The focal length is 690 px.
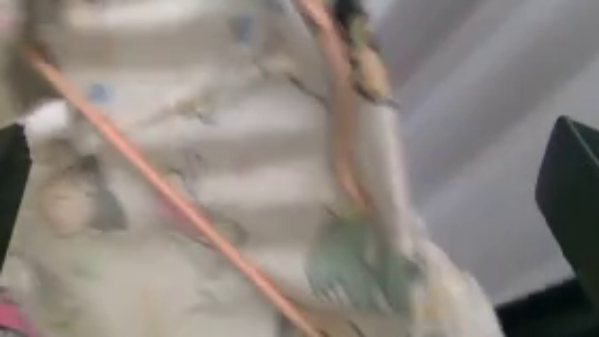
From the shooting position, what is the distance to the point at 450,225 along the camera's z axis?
3.960 feet

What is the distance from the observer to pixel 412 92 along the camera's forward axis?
1.28m

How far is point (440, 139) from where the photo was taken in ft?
4.12

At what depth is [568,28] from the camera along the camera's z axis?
1.03m

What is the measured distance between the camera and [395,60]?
4.246ft

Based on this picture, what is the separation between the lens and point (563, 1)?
1.02m

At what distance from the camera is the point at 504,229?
113.9 centimetres

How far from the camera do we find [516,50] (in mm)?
1095

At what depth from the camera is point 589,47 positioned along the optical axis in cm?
101.8
